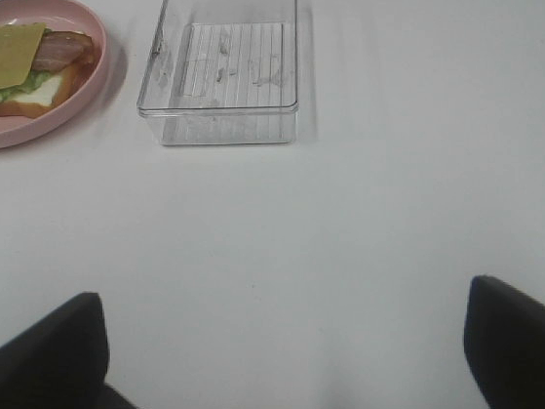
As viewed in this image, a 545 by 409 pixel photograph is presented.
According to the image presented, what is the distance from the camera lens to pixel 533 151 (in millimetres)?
408

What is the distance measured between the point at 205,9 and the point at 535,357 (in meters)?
0.51

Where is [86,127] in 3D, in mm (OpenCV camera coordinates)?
(-172, -71, 453)

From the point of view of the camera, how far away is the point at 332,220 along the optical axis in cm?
38.3

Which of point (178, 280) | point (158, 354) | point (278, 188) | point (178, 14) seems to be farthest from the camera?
point (178, 14)

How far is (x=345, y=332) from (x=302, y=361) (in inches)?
1.38

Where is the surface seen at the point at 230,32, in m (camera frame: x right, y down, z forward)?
(-0.045, -0.183, 0.516)

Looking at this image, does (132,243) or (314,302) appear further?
(132,243)

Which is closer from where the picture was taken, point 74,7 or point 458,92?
point 458,92

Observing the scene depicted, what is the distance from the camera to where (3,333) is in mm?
348

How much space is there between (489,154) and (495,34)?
15.8 cm

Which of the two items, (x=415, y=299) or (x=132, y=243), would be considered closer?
(x=415, y=299)

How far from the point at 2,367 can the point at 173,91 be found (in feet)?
1.35

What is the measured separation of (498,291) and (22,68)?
0.46 m

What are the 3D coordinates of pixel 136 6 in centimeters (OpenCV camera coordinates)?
(-15.4, -22.3, 54.9)

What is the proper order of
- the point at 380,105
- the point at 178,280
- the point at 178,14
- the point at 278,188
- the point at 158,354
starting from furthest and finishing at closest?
the point at 178,14 → the point at 380,105 → the point at 278,188 → the point at 178,280 → the point at 158,354

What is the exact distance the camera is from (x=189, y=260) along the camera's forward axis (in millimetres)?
371

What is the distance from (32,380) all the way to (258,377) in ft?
0.82

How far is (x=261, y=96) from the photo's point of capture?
462 mm

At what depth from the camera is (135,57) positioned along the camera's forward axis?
502 mm

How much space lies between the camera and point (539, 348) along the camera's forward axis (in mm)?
90

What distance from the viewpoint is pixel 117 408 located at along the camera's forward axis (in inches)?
12.49

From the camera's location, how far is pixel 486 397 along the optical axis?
11.3 centimetres
